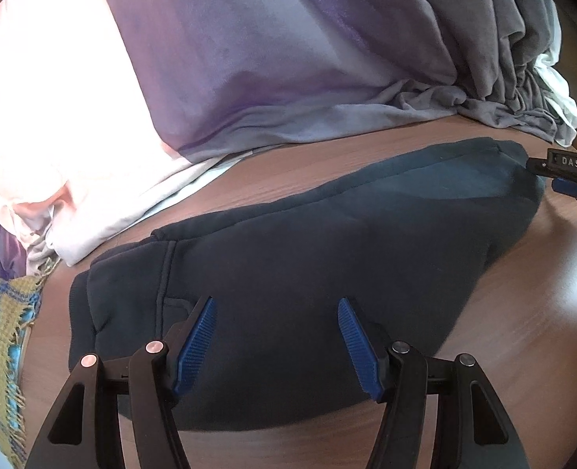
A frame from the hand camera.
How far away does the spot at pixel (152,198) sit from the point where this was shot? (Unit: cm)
34.2 cm
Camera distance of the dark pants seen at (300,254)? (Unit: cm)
18.8 cm
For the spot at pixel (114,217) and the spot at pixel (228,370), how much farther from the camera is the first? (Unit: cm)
18.7 cm
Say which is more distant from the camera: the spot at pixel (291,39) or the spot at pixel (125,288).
The spot at pixel (291,39)
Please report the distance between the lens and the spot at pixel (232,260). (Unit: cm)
19.2 cm
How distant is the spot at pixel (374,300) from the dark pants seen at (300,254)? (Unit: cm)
6.7 cm
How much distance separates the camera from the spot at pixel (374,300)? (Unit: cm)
15.5 cm
